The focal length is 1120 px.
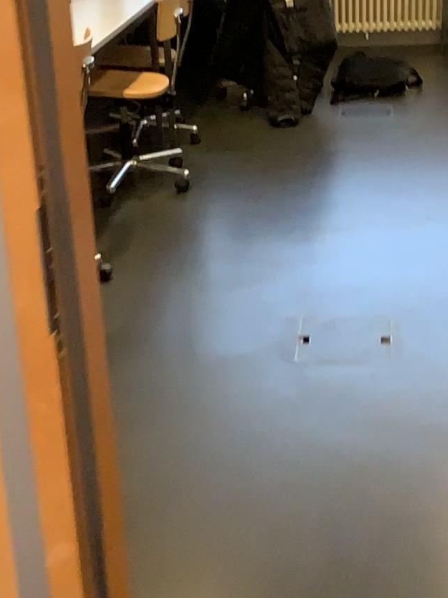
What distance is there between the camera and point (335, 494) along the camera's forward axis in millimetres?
2564

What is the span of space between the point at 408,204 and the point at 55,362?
323cm

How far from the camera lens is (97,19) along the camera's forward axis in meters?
4.33

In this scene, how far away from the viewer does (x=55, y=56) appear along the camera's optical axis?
3.71ft

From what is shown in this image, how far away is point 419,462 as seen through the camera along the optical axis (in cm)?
266

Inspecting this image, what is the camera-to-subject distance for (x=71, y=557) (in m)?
1.31

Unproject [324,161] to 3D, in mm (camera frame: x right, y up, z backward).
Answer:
(438, 597, -4850)

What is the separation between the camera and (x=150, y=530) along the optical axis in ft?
8.19

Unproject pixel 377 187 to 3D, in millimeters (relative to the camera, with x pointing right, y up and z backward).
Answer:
(618, 446, -4493)

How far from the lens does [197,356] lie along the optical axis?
128 inches

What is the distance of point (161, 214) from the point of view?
4356mm

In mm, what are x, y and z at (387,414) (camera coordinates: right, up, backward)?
(417, -294, -2875)

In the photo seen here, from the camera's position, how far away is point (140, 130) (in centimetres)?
480
